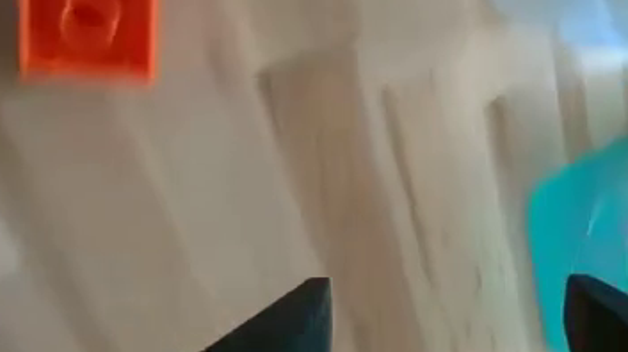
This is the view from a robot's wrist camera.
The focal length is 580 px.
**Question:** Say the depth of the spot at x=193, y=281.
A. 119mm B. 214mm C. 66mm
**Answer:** B

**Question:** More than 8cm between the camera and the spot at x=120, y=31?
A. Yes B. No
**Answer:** A

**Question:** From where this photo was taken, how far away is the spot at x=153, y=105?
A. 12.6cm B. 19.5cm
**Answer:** B

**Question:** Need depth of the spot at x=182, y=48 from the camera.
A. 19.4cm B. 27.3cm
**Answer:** A

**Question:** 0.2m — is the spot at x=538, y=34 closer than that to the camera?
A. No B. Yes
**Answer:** A

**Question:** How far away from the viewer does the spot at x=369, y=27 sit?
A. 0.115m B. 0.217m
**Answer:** B

